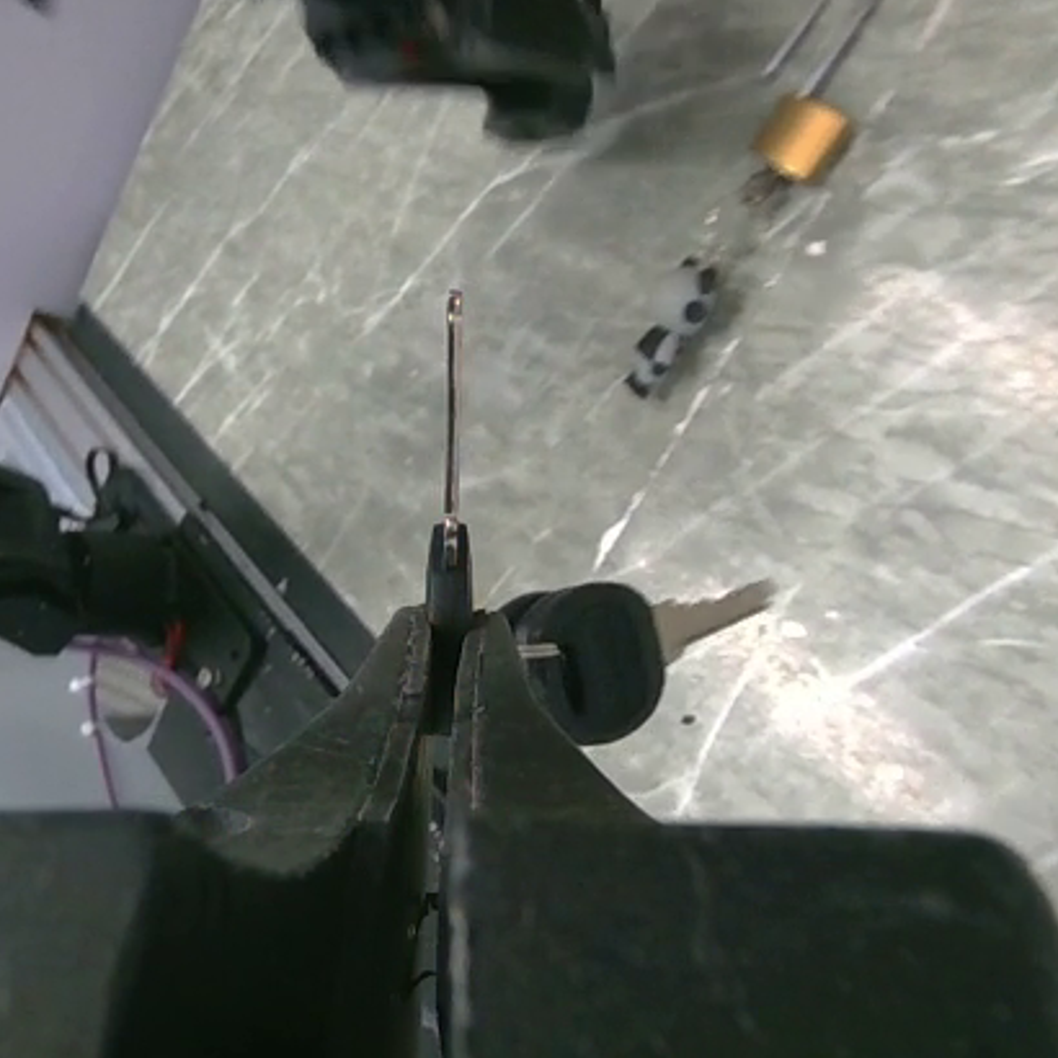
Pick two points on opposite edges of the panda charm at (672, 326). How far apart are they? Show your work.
Physical span ≈ 5.6 cm
Edge pixels: (634, 390), (708, 266)
Span in the image = √((708 − 634)² + (390 − 266)²) = 144 px
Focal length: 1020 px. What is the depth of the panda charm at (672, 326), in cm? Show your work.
Depth = focal length × physical span / span in the image = 1020 × 5.6 / 144 = 39.7 cm
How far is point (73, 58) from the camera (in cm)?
69.8
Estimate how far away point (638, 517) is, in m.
0.417
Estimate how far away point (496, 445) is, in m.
0.471
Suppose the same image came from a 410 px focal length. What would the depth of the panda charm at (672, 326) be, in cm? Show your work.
Depth = focal length × physical span / span in the image = 410 × 5.6 / 144 = 15.9 cm
